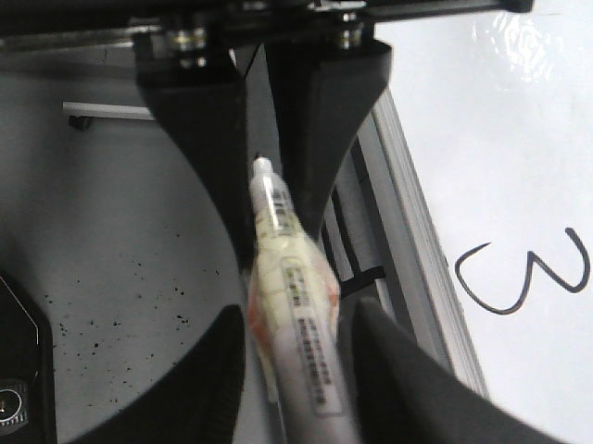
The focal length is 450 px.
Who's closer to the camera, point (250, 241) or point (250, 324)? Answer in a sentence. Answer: Looking at point (250, 241) and point (250, 324), what sits nearer the lens is point (250, 324).
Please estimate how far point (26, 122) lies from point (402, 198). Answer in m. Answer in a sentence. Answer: The real-world distance between point (26, 122) and point (402, 198) is approximately 1.05 meters.
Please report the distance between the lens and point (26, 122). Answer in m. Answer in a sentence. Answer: The camera depth at point (26, 122) is 1.09 meters.
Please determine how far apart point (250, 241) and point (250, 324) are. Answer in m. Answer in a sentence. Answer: The vector from point (250, 241) to point (250, 324) has a length of 0.03 meters.
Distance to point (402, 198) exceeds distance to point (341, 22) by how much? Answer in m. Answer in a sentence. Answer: The range offset of point (402, 198) beyond point (341, 22) is 0.26 meters.
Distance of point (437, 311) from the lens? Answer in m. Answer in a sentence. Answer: Seen from the camera, point (437, 311) lies at a depth of 0.33 meters.
